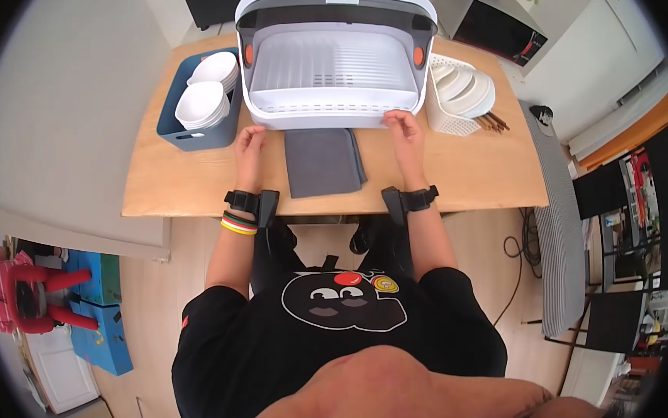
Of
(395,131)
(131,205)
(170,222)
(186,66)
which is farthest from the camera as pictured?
(170,222)

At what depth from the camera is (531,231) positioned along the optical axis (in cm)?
135.8

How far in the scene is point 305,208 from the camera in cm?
45.3

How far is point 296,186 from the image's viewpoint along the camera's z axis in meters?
0.454

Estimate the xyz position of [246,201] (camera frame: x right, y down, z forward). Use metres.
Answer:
(-0.153, -0.013, 0.399)

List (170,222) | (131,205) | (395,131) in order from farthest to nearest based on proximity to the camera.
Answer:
(170,222), (131,205), (395,131)

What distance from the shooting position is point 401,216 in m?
0.422

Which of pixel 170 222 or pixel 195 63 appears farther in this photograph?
pixel 170 222

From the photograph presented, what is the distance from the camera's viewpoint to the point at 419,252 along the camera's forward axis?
399 millimetres

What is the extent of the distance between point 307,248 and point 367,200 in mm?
806

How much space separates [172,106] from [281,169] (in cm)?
28.7

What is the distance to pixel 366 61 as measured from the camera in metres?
0.503

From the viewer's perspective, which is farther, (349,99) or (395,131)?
(349,99)

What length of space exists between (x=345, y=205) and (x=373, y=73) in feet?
1.085

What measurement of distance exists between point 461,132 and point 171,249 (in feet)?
5.060

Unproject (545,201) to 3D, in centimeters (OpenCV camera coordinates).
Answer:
(62.4, -1.8, 49.0)

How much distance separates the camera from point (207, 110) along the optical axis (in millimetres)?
362

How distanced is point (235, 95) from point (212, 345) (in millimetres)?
461

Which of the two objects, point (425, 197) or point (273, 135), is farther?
point (273, 135)

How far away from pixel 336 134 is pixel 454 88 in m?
0.296

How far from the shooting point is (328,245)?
4.047ft

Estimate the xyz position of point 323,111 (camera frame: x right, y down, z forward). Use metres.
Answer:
(-0.021, -0.202, 0.463)

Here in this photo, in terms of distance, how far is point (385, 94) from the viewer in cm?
46.6
